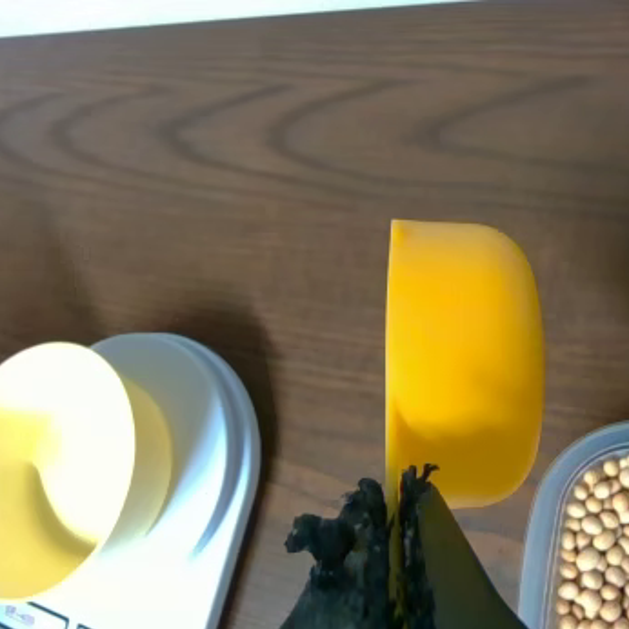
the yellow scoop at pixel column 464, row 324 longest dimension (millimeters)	58
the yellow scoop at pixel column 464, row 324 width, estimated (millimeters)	31
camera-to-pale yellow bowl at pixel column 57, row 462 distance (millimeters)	321
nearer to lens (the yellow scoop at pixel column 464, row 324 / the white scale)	yellow scoop
